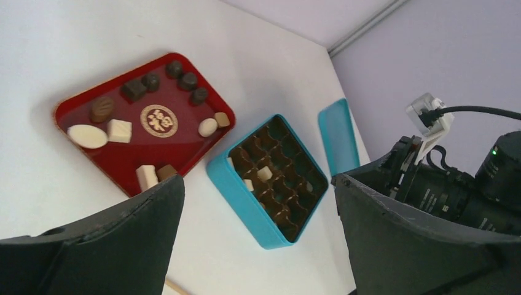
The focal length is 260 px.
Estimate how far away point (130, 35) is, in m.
0.43
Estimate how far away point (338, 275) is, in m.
0.53
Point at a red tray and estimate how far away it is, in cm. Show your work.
Pixel: (179, 150)
Opposite edges: (124, 73), (165, 164)
Size in the image = √((165 - 124)² + (164 - 73)²) = 100 px
True size ≈ 14.5 cm
Depth = focal length × true size / size in the image = 260 × 14.5 / 100 = 37.7 cm
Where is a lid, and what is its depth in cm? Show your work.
Pixel: (335, 124)
Opposite edges: (322, 140), (354, 133)
Size in the image = √((354 - 322)² + (140 - 133)²) = 33 px
True size ≈ 5.8 cm
Depth = focal length × true size / size in the image = 260 × 5.8 / 33 = 45.7 cm
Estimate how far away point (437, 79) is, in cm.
73.7
